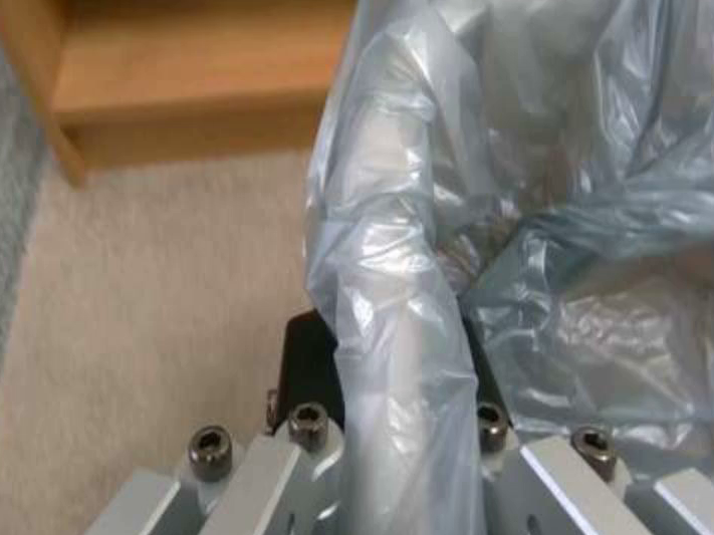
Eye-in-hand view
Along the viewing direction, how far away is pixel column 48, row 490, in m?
That's 0.33 m.
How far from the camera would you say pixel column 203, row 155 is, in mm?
It's 455 mm away.
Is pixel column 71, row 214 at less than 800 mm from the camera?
yes
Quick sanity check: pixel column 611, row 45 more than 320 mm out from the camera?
no
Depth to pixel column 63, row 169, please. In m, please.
Depth: 0.42 m.
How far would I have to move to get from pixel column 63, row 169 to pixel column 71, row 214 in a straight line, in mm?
My estimate is 31 mm.
